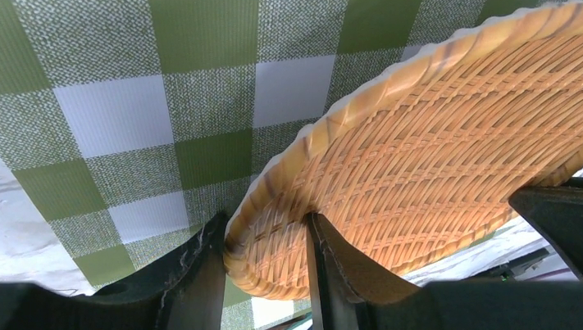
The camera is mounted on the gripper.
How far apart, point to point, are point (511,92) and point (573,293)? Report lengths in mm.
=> 119 mm or so.
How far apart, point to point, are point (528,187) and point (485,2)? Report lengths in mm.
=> 116 mm or so.
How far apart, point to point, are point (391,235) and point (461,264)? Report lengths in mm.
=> 247 mm or so.
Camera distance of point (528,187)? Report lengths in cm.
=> About 18.7 cm.
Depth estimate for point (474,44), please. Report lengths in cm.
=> Roughly 9.8 cm.
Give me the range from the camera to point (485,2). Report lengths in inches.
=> Its depth is about 4.5 in.
